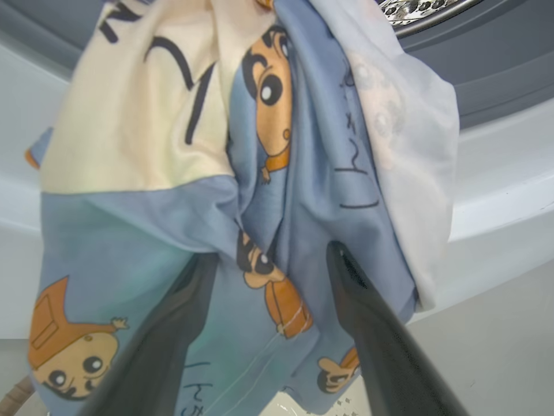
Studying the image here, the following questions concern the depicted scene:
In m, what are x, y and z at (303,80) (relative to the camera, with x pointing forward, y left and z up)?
(0.085, -0.008, 0.039)

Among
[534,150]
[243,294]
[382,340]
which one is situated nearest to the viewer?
[382,340]

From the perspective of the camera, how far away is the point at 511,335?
0.491m

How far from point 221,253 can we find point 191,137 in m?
0.035

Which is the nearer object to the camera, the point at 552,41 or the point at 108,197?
the point at 108,197

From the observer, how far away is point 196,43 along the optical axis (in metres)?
0.080

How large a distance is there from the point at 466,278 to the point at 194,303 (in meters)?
0.287

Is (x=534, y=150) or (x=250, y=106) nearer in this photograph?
(x=250, y=106)

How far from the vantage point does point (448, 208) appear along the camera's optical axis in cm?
11.2

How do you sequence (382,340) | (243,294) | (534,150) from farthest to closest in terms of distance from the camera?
(534,150)
(243,294)
(382,340)

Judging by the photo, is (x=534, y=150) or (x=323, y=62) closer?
(x=323, y=62)

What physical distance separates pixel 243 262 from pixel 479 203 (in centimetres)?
16.4

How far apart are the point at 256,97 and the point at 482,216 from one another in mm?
170

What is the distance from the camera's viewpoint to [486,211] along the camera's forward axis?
176mm

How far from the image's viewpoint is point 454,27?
0.146 meters

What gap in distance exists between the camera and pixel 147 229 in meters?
0.080

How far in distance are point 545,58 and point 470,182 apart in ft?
0.247

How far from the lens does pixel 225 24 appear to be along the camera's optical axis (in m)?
0.082

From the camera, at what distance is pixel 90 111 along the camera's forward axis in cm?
7.5

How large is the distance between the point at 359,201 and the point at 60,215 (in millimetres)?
87

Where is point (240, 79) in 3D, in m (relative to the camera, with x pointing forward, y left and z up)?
(0.082, 0.011, 0.037)

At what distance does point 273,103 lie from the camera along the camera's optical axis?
0.084 m

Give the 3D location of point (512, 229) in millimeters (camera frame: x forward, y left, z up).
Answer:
(188, -159, -14)
